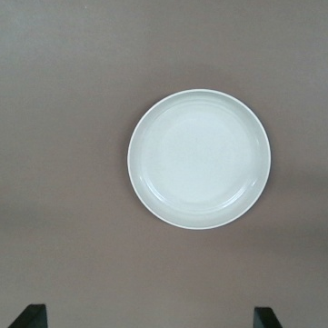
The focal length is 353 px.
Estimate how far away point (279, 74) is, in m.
0.478
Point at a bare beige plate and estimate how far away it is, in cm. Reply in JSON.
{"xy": [200, 158], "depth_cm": 50.9}
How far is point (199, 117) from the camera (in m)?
0.491
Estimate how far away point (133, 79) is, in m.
0.485
